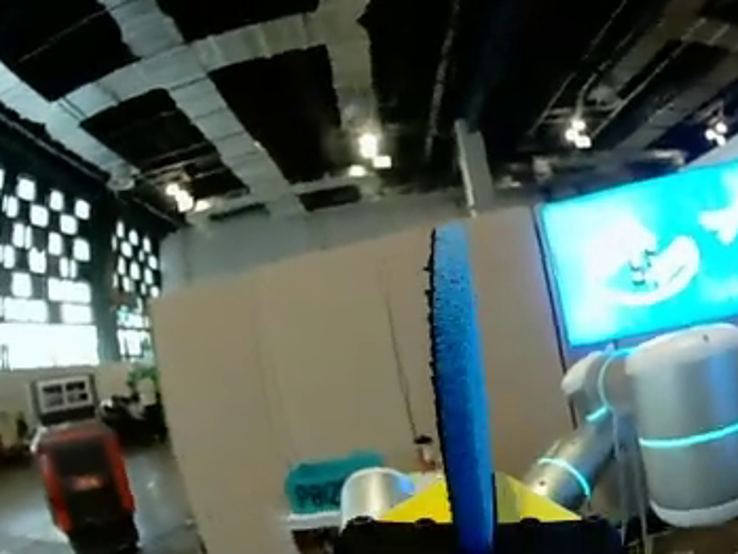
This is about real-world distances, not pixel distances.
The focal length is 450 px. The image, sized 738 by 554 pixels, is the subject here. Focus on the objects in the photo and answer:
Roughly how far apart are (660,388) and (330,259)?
2.146 metres

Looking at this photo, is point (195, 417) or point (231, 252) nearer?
point (195, 417)

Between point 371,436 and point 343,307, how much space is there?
26.92 inches

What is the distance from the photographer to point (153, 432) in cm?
566.0

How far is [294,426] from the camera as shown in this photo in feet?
7.685

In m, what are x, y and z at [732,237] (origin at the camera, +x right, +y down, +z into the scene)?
(1.436, -0.185, 1.356)

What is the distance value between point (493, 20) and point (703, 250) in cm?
443.3

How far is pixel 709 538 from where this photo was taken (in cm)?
146.8

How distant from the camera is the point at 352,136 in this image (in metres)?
7.034

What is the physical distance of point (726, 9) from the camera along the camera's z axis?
3535mm

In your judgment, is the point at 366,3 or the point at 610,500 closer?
the point at 610,500

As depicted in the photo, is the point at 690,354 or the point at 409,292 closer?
the point at 690,354

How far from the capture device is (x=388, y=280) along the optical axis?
2290 millimetres

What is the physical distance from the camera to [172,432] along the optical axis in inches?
99.12

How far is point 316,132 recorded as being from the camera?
681.1 centimetres

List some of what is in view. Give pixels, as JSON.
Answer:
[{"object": "insole", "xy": [451, 358]}]

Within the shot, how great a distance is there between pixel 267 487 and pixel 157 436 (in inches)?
167.17

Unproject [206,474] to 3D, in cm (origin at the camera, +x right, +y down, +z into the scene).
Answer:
(-106.6, 116.2, 244.6)
